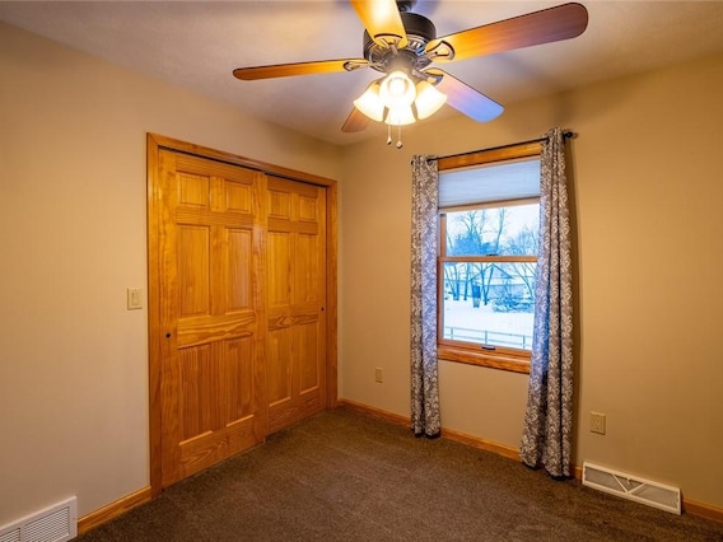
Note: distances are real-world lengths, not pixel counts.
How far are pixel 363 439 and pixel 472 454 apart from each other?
2.73ft

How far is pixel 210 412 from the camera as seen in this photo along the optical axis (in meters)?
2.64

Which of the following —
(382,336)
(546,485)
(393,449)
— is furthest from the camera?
(382,336)

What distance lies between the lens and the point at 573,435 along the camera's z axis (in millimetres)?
2374

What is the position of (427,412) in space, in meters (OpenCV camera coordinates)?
(0.52, 1.11, 2.94)

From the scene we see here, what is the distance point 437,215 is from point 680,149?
1.52 meters

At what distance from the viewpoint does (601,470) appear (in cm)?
226

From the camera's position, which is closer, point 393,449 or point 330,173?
point 393,449

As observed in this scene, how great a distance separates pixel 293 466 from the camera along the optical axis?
260 centimetres

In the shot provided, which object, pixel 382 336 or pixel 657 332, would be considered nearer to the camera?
pixel 657 332

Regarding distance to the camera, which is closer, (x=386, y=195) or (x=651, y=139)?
(x=651, y=139)

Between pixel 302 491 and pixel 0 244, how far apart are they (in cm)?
202

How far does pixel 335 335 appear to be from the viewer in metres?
3.59

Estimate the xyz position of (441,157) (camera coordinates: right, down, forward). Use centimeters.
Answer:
(62, -89, 292)

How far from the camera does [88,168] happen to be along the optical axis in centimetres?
206

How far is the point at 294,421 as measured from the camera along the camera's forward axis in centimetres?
326

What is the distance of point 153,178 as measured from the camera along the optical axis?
2.29 m

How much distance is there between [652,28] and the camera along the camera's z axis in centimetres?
173

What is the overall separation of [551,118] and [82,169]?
110 inches

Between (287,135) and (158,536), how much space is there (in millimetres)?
2741

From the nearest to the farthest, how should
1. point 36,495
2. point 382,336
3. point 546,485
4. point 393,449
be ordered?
point 36,495, point 546,485, point 393,449, point 382,336

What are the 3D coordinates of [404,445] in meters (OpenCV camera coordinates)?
(0.33, 1.33, 2.85)

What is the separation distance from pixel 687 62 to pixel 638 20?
2.08 ft
